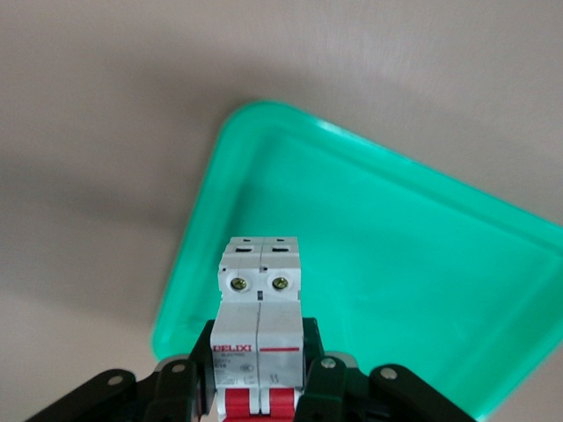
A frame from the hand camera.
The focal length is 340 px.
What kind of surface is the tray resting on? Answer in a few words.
A plain, pale greyish-beige surface
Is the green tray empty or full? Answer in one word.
Empty
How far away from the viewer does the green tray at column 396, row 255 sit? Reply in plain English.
The depth is 0.293 metres.
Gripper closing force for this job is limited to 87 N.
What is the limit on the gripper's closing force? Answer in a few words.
87 N
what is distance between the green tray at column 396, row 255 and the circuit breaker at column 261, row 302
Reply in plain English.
Somewhere around 0.181 metres.
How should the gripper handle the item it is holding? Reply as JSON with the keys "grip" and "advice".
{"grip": "firm but gentle", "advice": "keep hold of the sides of the casing and lower it slowly without knocking it"}
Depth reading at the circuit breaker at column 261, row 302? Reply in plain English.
Close to 0.147 metres.
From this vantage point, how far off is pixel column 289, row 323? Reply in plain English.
0.135 metres.
